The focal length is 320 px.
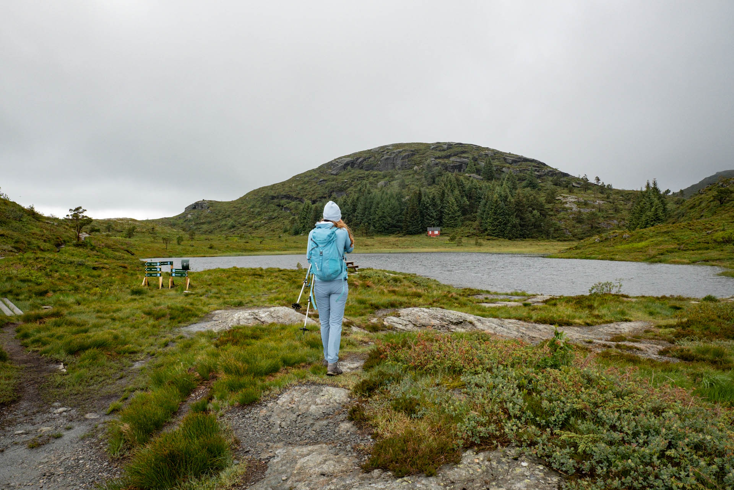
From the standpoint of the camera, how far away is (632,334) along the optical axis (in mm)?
15164

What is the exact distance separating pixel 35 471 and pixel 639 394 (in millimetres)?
8974

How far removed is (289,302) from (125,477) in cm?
1375

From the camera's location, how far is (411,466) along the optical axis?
382 cm

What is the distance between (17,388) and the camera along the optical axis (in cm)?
716

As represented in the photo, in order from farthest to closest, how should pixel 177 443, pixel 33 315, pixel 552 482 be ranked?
1. pixel 33 315
2. pixel 177 443
3. pixel 552 482

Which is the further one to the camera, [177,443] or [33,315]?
[33,315]

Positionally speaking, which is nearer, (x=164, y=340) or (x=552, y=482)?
(x=552, y=482)

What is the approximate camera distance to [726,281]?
1401 inches

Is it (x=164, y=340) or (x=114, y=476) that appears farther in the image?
(x=164, y=340)

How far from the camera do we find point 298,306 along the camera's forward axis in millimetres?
9219

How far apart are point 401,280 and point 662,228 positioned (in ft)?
270

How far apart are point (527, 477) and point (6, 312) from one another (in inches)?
695

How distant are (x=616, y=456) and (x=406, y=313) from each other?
11.4 metres

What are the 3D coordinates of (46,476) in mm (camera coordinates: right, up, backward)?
(-4729, -3399, -4680)

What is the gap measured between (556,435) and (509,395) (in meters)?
0.85

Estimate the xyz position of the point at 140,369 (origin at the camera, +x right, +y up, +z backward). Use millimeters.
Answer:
(-6162, -3396, -8641)

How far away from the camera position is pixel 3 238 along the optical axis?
2564 centimetres

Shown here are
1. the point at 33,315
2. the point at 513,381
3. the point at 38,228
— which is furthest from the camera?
the point at 38,228

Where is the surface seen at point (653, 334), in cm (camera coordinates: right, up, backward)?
(1322, -412, -1466)

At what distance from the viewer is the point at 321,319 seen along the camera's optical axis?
784cm

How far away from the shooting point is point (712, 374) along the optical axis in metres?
7.57

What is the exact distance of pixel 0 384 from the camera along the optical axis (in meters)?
7.10
